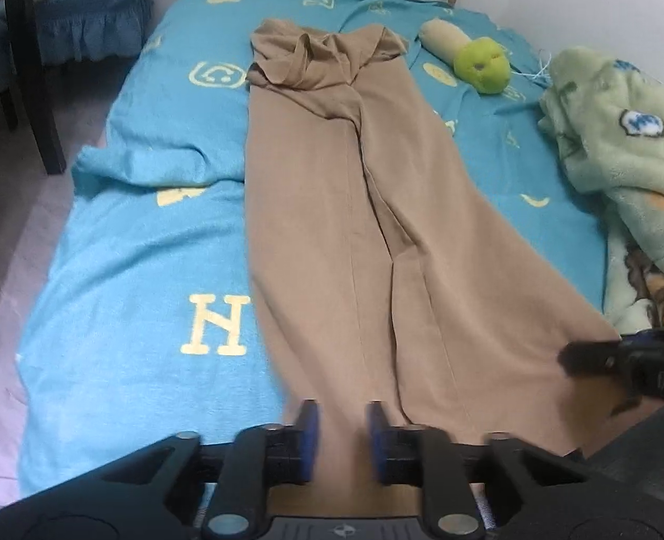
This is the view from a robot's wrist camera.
<question>Is the surface at <369, 36> or is the surface at <589, 507> the farther one from the camera?</question>
<answer>the surface at <369, 36></answer>
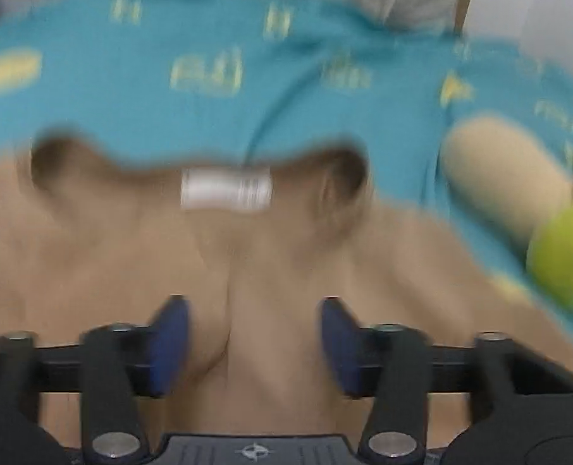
<question>Is the surface at <56, 75> or is the surface at <135, 155> the farther one from the camera?</question>
<answer>the surface at <56, 75></answer>
